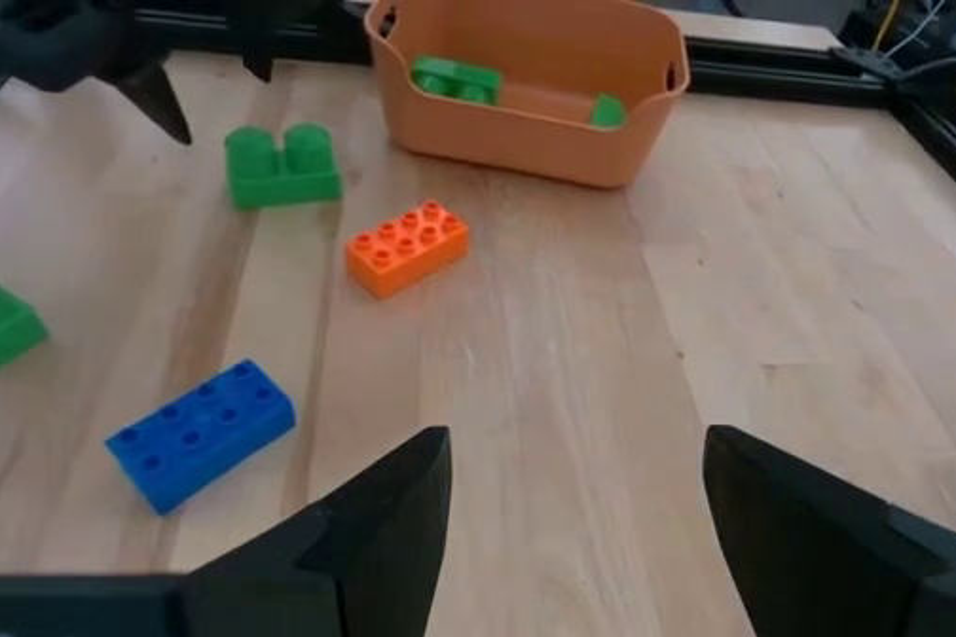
If a tape measure were stretched from the blue block seen at (x=179, y=448) to the orange block seen at (x=403, y=253), which way would it unroll in the image, right or left? -> right
If I drag the blue block seen at (x=179, y=448) straight toward the orange block seen at (x=403, y=253), which way does it move in the image, right or left? -> right
